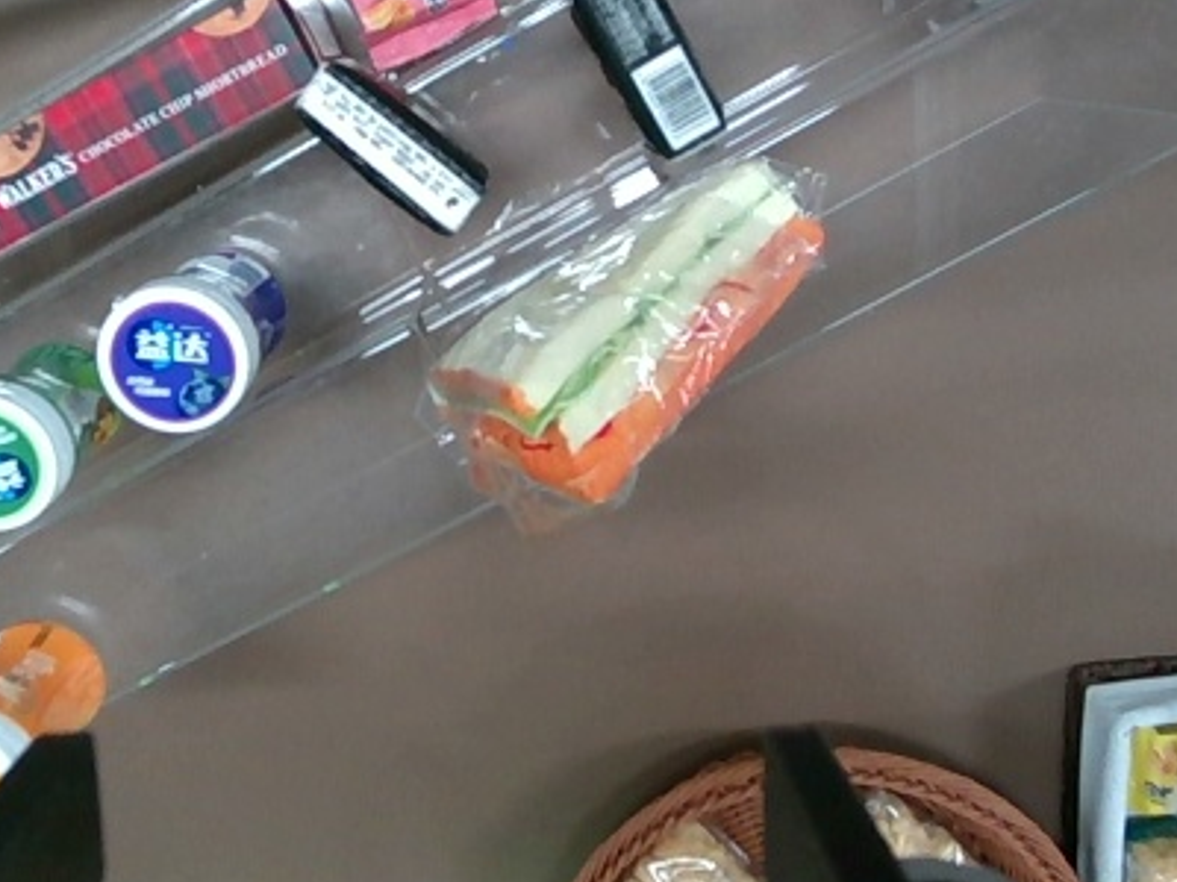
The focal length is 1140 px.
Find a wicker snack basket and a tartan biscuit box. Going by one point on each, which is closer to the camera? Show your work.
Wicker snack basket: pixel (1001, 836), depth ≈ 58.1 cm
Tartan biscuit box: pixel (183, 86), depth ≈ 43.6 cm
Compare the depths: 43.6 < 58.1
Closer to the camera: tartan biscuit box
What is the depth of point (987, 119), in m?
0.544
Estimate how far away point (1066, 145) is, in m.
0.547
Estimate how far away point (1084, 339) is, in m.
0.571
